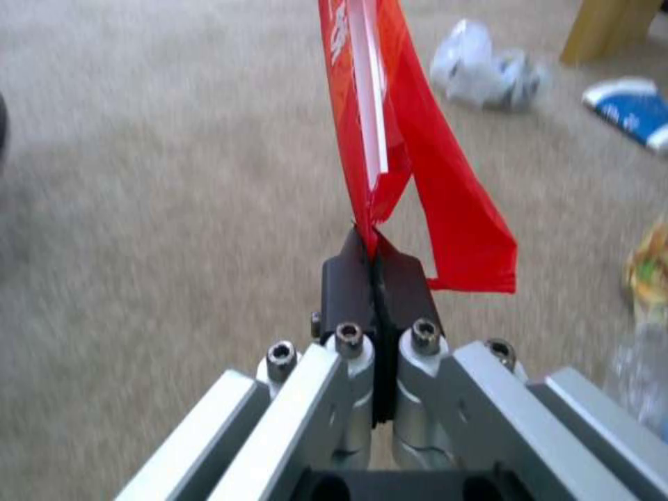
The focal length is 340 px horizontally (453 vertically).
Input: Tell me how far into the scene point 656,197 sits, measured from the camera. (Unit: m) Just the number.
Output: 0.375
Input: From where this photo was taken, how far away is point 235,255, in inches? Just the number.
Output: 10.8
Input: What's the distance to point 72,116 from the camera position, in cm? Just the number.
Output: 36.2
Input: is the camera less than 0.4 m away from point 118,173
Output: yes
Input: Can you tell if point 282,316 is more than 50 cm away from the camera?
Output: no
